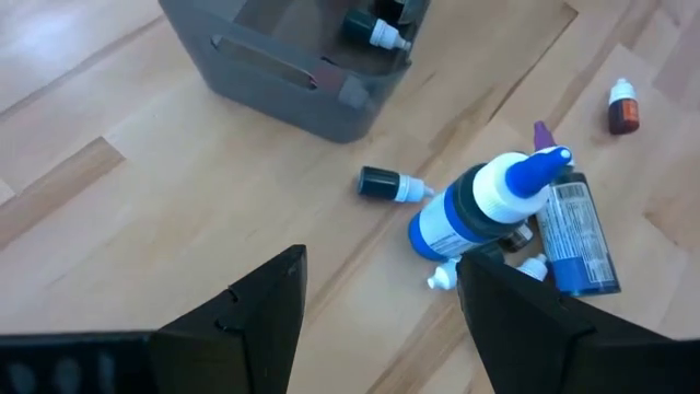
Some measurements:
Q: Measure the gap from the fingertips to the grey tub at column 295, row 60. Report lengths in cm.
A: 11.4
